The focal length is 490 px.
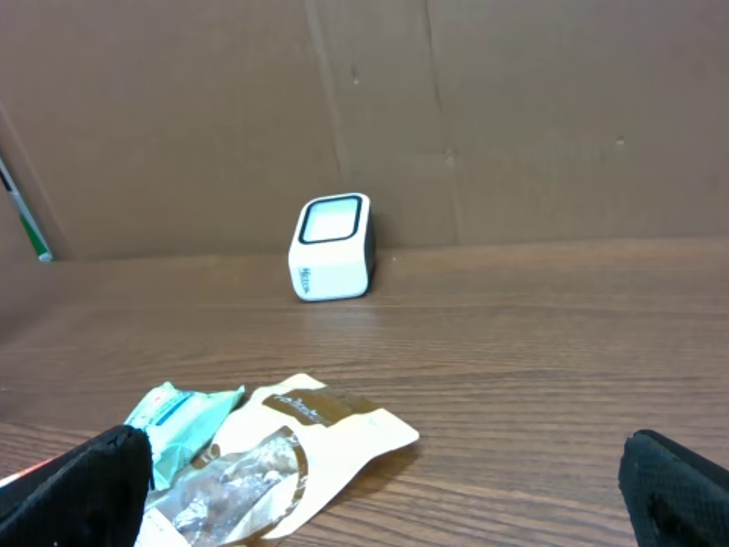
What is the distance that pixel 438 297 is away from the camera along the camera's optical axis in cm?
53.1

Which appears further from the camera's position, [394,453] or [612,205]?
[612,205]

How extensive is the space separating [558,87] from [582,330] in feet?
0.891

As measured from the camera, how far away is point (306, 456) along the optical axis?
329 millimetres

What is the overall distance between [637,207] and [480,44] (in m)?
0.255

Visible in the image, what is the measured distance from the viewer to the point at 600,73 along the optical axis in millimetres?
502

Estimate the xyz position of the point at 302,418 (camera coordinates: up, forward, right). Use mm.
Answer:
(-104, 356, -44)

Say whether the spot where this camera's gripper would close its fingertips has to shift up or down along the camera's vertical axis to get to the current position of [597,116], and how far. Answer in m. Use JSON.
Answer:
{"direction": "up", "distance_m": 0.205}

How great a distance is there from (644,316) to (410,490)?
0.264 meters

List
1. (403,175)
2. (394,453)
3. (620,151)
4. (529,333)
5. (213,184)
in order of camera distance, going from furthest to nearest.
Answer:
(213,184)
(403,175)
(620,151)
(529,333)
(394,453)

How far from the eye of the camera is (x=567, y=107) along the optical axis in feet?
1.733

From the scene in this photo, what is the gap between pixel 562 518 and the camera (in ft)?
0.886

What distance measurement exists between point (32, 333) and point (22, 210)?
15.74 inches

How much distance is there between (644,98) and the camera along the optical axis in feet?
1.628

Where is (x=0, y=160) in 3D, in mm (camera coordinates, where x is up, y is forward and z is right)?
(202, 906, -649)

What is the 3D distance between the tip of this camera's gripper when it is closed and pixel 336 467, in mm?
244

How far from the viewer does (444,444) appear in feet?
1.113

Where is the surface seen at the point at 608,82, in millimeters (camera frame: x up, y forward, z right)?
(201, 503, 257)

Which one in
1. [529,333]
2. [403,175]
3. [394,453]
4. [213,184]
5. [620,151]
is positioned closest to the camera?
[394,453]

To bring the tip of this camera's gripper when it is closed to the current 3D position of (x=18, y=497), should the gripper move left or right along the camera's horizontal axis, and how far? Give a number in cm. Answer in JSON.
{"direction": "left", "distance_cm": 5.0}

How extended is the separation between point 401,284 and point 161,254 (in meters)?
0.489

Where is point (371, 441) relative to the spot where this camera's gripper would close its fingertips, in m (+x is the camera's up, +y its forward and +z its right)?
(-0.077, 0.233, 0.000)

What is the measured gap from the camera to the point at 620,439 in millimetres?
310

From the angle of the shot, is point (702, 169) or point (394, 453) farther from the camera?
point (702, 169)

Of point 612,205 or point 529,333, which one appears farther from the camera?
point 612,205

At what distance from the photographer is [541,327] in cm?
44.1

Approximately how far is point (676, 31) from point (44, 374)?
0.748m
